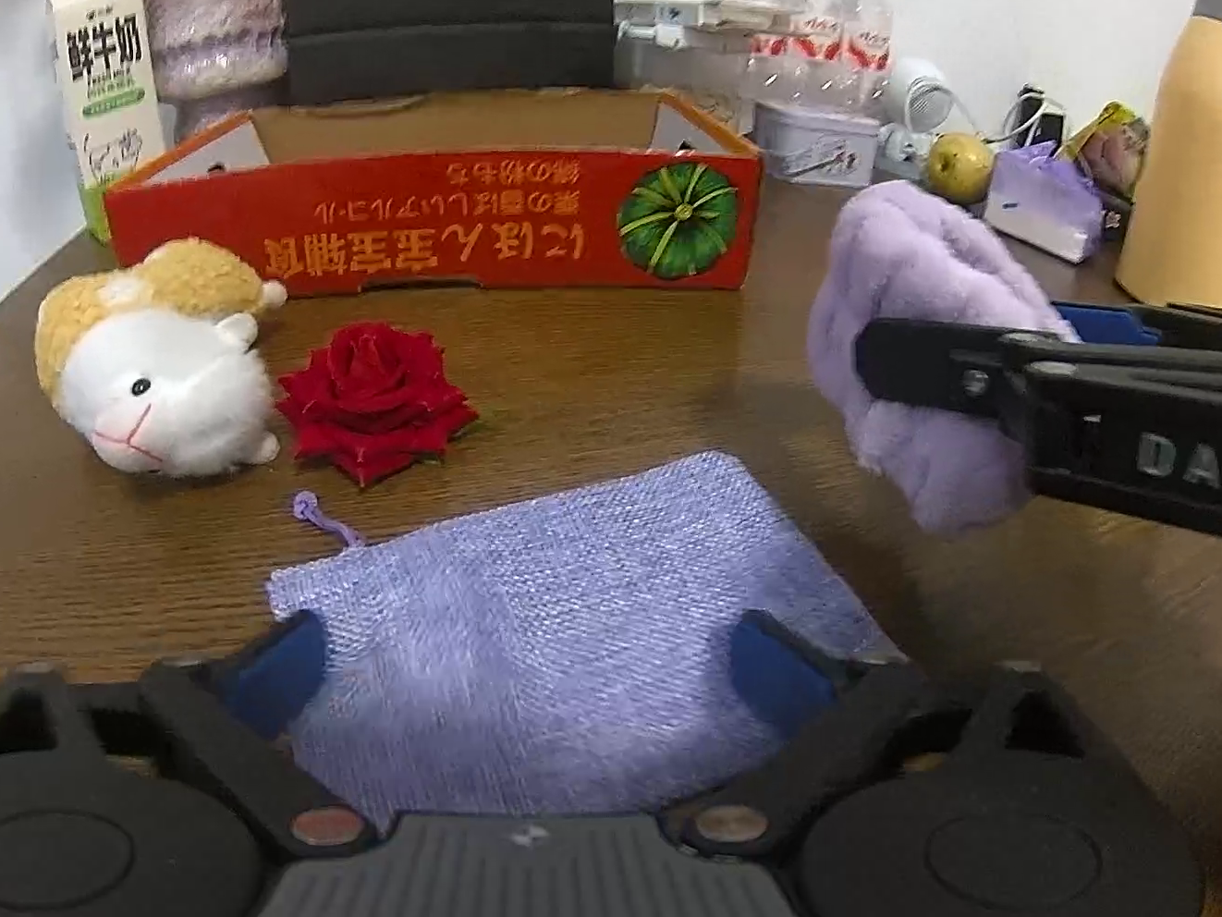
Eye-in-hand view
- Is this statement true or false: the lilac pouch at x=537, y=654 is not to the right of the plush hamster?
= false
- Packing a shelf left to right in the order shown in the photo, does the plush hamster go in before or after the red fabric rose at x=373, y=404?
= before
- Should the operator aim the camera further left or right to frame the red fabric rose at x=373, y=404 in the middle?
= left
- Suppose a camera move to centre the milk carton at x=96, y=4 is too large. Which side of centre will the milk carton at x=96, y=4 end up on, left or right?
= right
